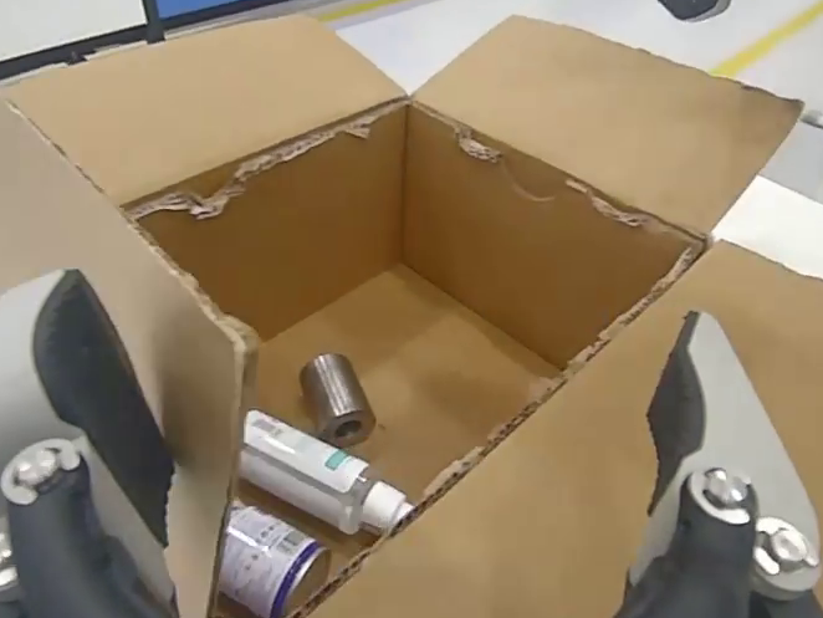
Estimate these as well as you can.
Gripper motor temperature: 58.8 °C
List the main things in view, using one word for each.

Box, bottle, can, cylinder, gripper

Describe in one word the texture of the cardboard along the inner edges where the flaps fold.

Torn

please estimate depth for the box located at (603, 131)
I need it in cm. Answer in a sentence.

The box located at (603, 131) has a depth from the camera of 38.5 cm.

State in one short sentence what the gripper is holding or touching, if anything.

The gripper isn't holding anything.

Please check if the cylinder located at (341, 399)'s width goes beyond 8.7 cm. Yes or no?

No.

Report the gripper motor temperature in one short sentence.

The gripper motor temperature is 58.8 °C.

